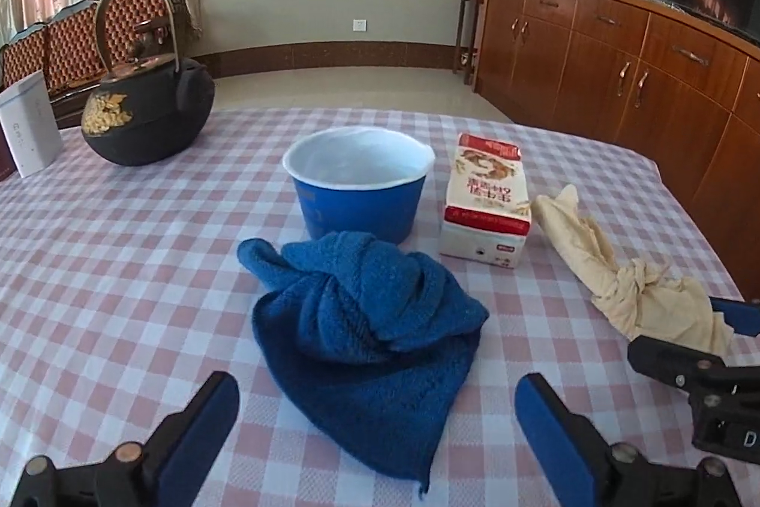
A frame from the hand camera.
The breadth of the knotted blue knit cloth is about 3.7 inches.
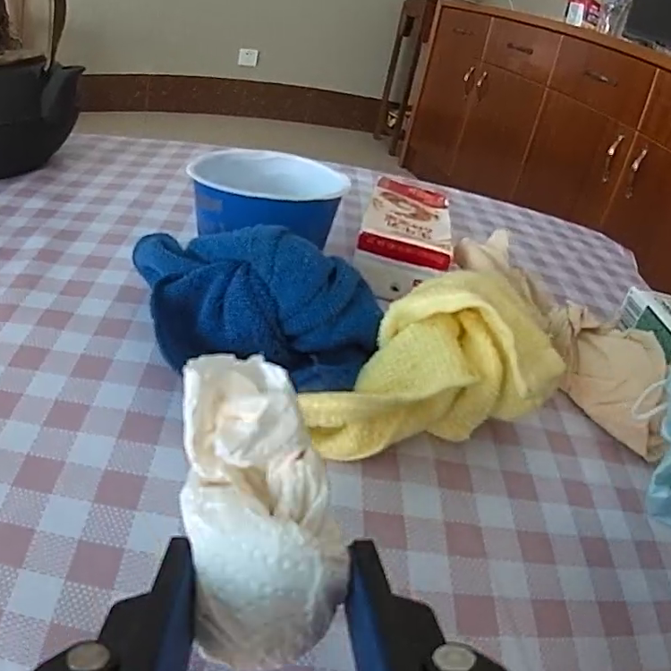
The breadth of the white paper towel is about 1.2 inches.
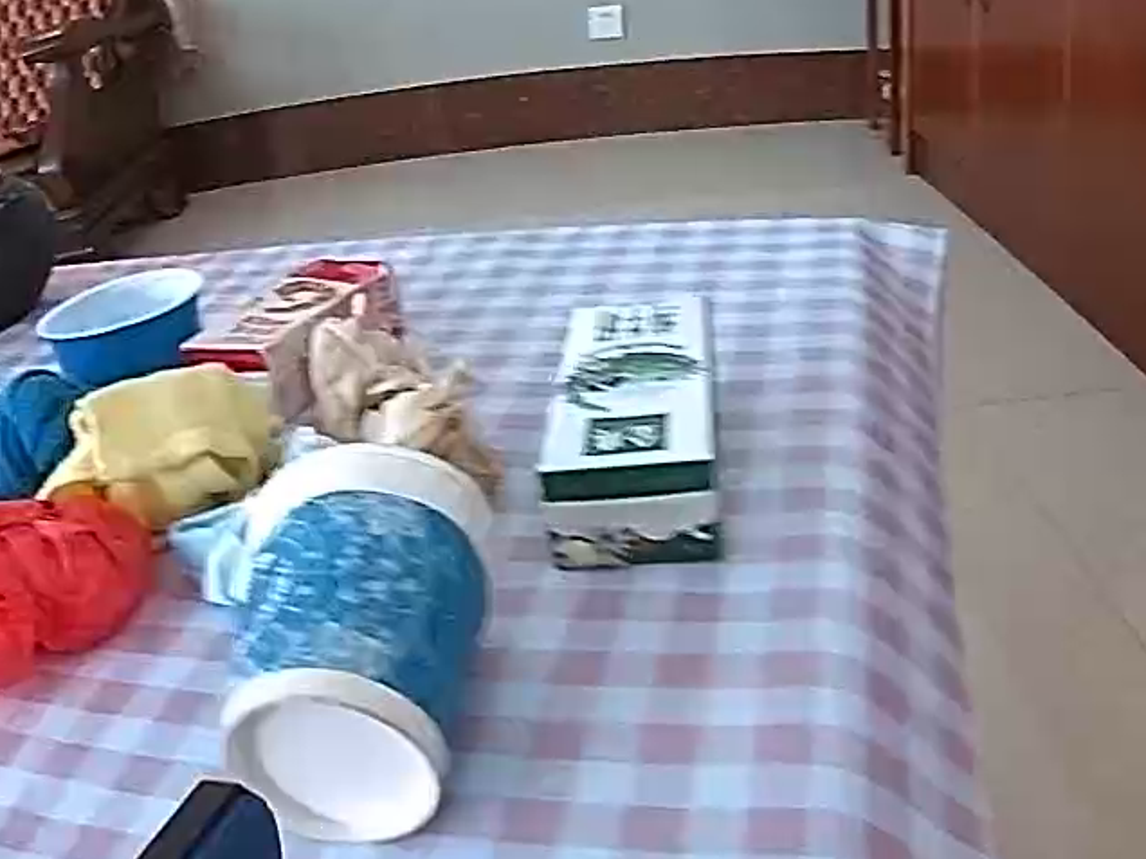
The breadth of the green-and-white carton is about 2.1 inches.
